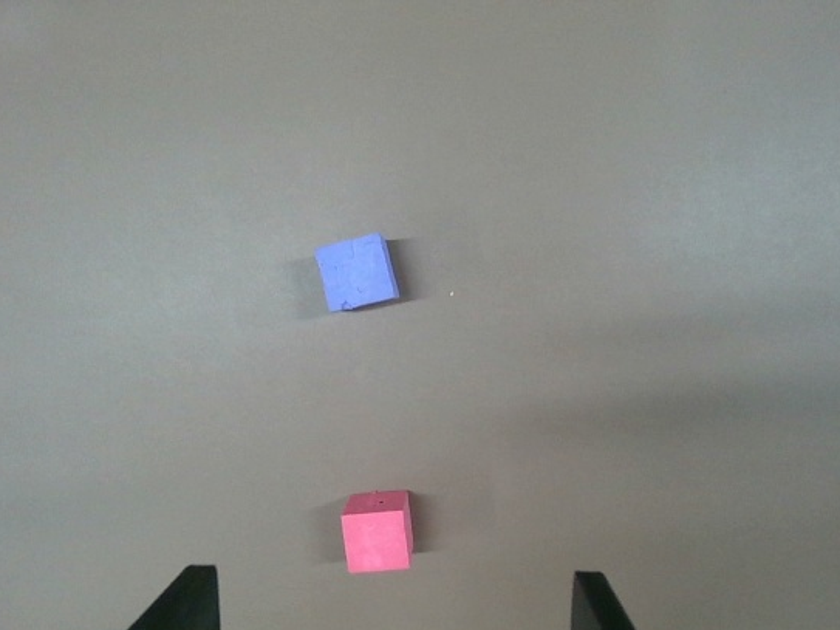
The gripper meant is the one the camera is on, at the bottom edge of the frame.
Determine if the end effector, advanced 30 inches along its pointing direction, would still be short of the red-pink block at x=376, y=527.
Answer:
nope
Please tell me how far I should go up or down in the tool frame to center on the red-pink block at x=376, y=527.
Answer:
down by 11.5 centimeters
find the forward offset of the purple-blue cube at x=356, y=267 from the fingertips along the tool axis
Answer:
39.1 centimeters
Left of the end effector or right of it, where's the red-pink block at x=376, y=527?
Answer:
left
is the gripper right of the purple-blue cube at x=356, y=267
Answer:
yep
